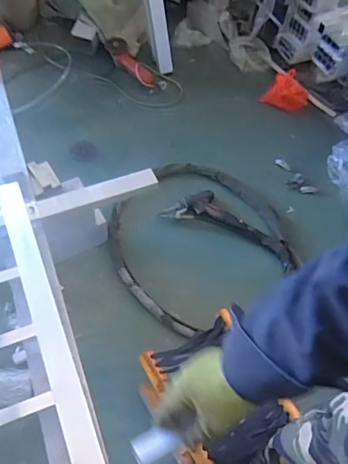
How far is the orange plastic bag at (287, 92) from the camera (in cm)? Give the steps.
Opposite edges: (259, 100), (309, 100)
Physical span ≈ 19.8 cm
Span in pixels = 309 - 259 = 50 px
Focal length ≈ 450 px
Depth = focal length × physical span / span in pixels = 450 × 19.8 / 50 = 178.2 cm
